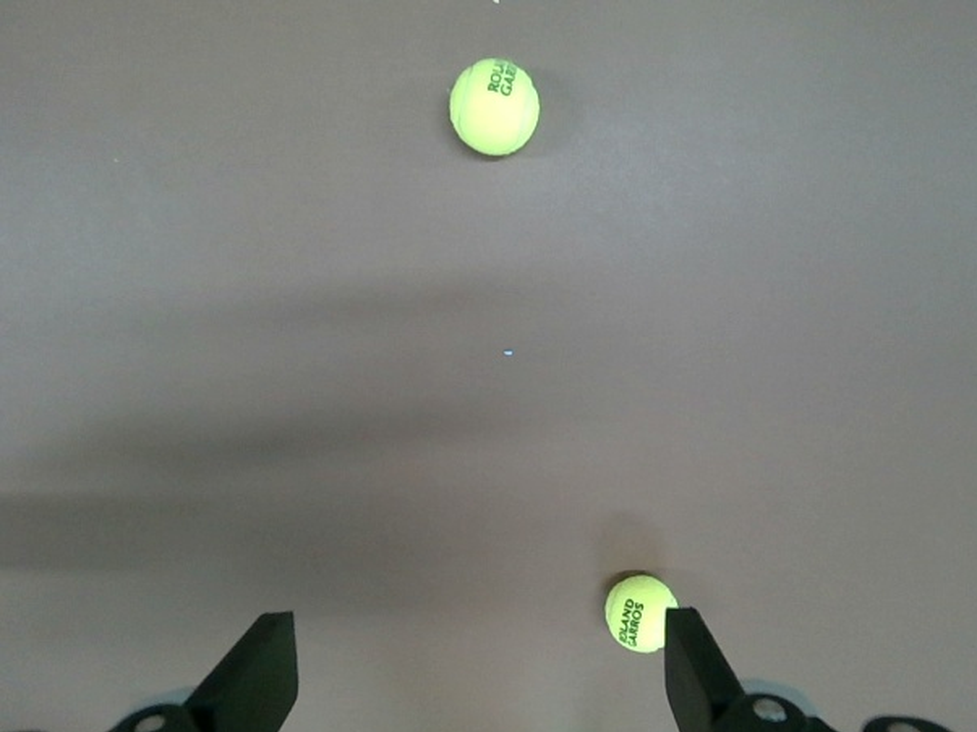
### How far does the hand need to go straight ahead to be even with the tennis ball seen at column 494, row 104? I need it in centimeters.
32

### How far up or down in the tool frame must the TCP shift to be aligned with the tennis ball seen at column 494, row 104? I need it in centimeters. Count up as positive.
23

